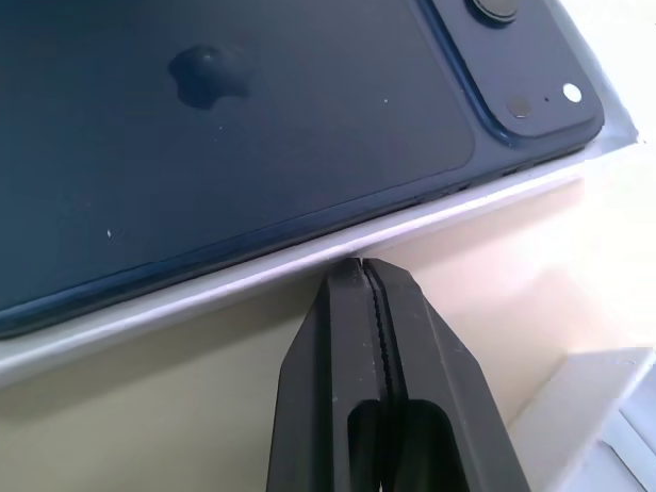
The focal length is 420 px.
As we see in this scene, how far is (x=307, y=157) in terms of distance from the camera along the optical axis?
0.294 feet

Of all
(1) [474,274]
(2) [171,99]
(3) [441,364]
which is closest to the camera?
(3) [441,364]

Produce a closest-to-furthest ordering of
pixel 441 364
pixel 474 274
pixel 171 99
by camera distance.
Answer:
1. pixel 441 364
2. pixel 171 99
3. pixel 474 274

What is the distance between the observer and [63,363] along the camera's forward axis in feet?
0.271

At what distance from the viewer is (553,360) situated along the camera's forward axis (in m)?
0.127

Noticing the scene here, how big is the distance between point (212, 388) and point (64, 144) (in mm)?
60

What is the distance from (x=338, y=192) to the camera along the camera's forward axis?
3.51 inches

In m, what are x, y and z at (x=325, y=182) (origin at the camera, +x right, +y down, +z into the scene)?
(-0.001, -0.013, 0.089)

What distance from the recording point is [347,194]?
0.090m

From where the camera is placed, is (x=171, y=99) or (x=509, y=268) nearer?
(x=171, y=99)

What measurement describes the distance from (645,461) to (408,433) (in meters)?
0.111

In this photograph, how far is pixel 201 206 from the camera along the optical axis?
0.081 meters

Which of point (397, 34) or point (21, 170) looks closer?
point (21, 170)

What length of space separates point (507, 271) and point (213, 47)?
0.104 m

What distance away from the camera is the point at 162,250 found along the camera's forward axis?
0.253ft

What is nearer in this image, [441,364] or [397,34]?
[441,364]

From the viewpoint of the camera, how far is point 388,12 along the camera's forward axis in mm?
108

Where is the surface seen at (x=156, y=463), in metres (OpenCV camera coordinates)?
(-0.038, 0.048, 0.091)

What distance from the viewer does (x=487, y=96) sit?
0.360 ft

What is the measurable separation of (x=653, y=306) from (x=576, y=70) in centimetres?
8.6

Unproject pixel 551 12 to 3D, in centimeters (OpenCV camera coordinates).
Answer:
(7.4, -7.7, 13.8)

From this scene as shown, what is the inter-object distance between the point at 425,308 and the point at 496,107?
66 millimetres

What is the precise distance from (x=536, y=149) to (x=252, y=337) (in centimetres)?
8.8
